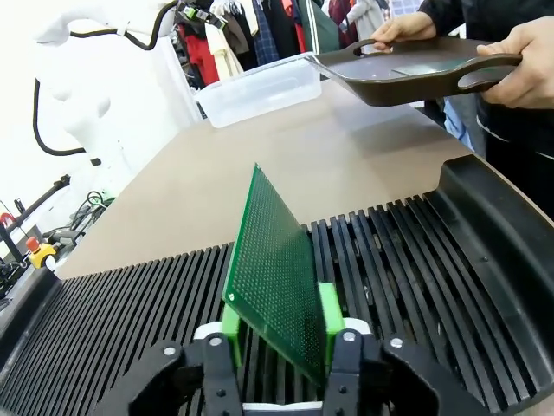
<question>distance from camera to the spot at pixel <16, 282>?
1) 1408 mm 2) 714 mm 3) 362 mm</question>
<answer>2)</answer>
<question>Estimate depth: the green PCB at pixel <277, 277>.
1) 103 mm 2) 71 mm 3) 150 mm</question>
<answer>3)</answer>
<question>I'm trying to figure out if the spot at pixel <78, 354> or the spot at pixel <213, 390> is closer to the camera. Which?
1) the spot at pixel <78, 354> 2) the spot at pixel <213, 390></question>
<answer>2)</answer>
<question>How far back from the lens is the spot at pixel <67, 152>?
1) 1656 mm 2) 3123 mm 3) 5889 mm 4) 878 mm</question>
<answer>4)</answer>
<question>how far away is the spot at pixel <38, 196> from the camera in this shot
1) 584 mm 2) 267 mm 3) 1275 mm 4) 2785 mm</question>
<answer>3)</answer>
